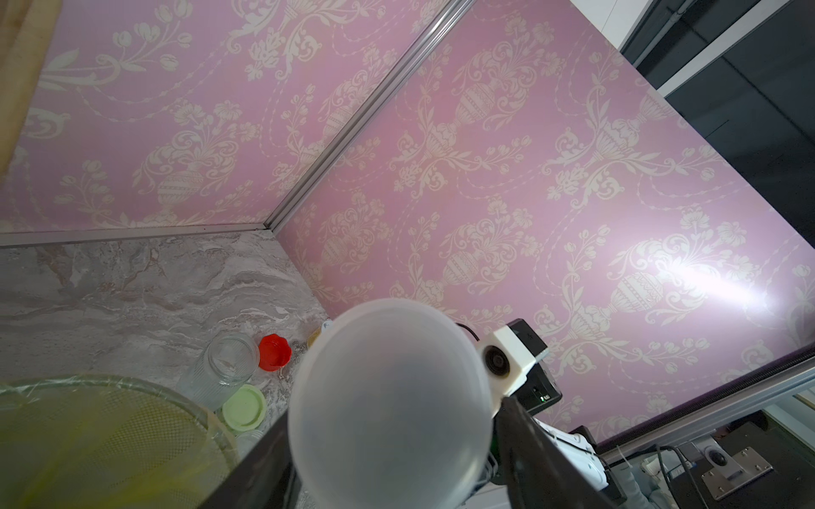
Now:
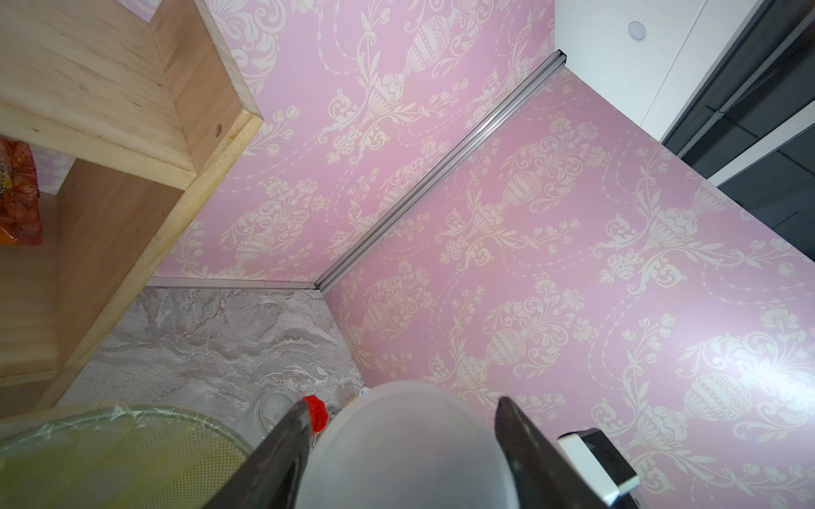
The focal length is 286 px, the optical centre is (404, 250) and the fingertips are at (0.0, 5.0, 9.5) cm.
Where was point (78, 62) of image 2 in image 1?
out of view
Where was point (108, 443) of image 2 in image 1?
[3, 420]
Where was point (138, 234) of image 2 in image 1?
out of view
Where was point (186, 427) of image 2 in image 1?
[100, 392]
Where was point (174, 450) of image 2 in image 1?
[94, 414]
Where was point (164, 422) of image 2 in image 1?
[68, 391]
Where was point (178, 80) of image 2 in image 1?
out of view
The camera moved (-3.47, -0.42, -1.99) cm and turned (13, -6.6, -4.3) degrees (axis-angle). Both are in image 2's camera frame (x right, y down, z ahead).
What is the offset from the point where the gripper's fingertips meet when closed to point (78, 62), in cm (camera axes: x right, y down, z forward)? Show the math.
Match in image 1: out of view, so can't triangulate
Depth ≈ 16.0 cm
Right of the camera ≈ -18.3 cm
Down from the camera ≈ -9.9 cm
From the fingertips = (right, down, depth) − fingertips = (-18.3, -9.9, 16.0) − (0.0, 5.0, 9.5) = (-18.3, -14.9, 6.5) cm
Between the fingers? no
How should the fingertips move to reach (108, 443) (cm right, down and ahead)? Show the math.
Match in image 1: (3, 420)
Lens distortion: small
Corrected for the turn = (3, 420) rotated by (-13, 6.6, 4.3) degrees = (25, 454)
Parallax in x = 25 − 108 = -83 px
Pixels from centre = 25 − 404 = -379 px
Depth = (focal length × move right − pixels from centre × move ahead) / parallax = (286 × (-3.47) − (-379) × (-1.99)) / (-83) = (-992.42 − 754.21) / (-83) = -1746.63 / (-83) = 21.0 cm
Right of the camera ≈ -21.8 cm
Down from the camera ≈ 13.3 cm
From the fingertips = (right, down, depth) − fingertips = (-21.8, 13.3, 21.0) − (0.0, 5.0, 9.5) = (-21.8, 8.3, 11.5) cm
Between the fingers? no
